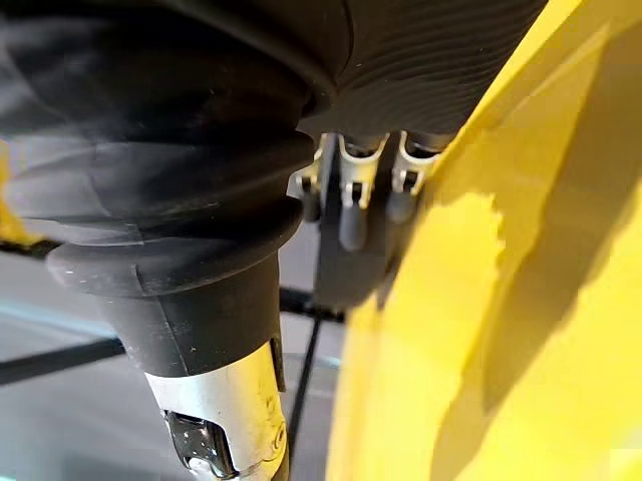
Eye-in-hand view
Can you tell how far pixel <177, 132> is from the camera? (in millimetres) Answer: 46 millimetres
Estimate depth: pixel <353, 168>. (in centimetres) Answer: 14 centimetres
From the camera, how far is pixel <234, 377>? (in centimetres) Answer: 8 centimetres
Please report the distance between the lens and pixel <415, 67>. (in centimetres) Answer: 7 centimetres
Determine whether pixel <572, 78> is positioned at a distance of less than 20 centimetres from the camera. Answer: Yep
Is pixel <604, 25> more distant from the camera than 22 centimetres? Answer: Nope
